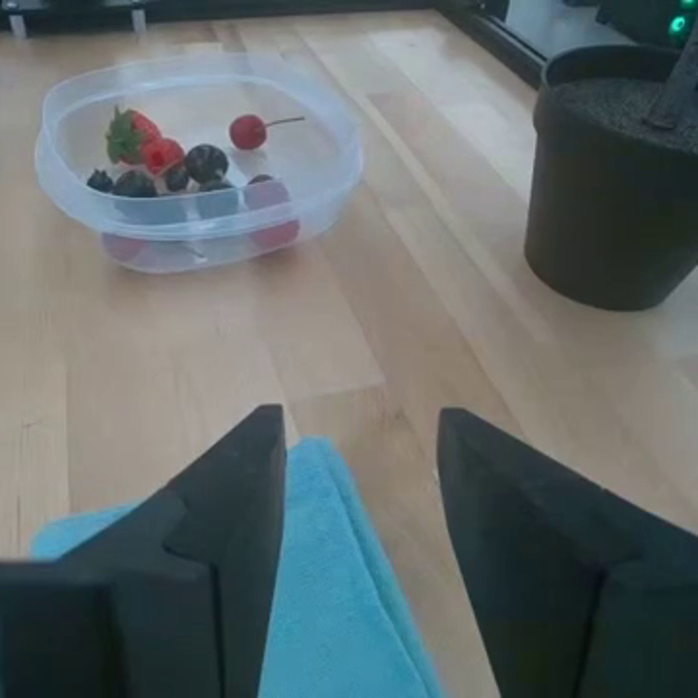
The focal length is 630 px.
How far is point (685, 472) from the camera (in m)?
0.25
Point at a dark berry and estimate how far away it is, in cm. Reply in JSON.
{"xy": [204, 161], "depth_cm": 37.1}
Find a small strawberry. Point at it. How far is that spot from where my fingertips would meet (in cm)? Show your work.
Where the fingertips would meet: at (364, 458), depth ≈ 10.9 cm
Small strawberry: at (134, 132), depth ≈ 37.6 cm
Forward = object depth - fingertip depth = 37.6 - 10.9 = 26.7 cm
Right of the fingertips ≈ -11.1 cm
Down from the fingertips ≈ -14.9 cm
Straight-line distance = √(forward² + right² + down²) = √(26.7² + (-11.1)² + (-14.9)²) = 32.5 cm
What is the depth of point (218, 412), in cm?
26.6
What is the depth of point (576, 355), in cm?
29.9
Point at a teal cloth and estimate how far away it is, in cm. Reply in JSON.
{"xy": [346, 650], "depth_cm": 17.9}
